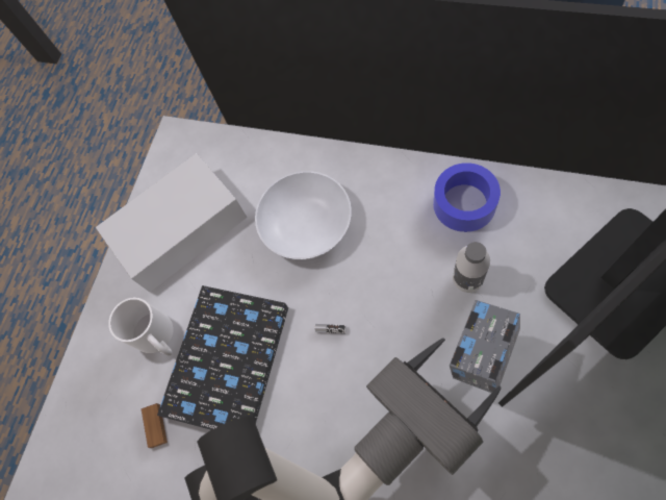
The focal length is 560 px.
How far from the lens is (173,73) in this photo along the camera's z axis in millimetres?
2300

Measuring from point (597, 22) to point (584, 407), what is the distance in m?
0.607

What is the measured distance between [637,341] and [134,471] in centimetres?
80.6

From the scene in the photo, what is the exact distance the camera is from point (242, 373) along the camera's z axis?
0.891 meters

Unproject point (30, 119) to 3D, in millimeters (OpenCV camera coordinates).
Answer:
(-1246, -538, 2302)

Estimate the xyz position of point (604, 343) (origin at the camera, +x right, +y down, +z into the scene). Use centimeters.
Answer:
(41.6, 14.3, 85.8)

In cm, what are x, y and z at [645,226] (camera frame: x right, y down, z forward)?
(51.5, -3.9, 91.9)

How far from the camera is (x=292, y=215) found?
1.016 metres

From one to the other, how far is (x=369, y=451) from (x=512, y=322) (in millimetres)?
256

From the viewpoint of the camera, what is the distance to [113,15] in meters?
2.472

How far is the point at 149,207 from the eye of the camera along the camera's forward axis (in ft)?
3.210

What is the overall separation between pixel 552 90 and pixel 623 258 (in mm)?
408

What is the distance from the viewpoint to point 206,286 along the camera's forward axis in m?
0.956

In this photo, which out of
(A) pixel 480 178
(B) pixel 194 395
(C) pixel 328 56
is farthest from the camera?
(C) pixel 328 56

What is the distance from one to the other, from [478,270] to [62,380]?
0.716 metres

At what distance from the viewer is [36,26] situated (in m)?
2.256

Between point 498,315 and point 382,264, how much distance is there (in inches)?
9.89

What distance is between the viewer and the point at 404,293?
36.94 inches

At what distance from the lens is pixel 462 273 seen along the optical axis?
86.0 cm

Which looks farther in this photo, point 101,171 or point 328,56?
point 101,171

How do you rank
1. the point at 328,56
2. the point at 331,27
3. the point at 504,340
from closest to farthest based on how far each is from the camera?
the point at 504,340 → the point at 331,27 → the point at 328,56

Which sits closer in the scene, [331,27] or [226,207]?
[226,207]

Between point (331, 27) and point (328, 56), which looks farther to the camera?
point (328, 56)
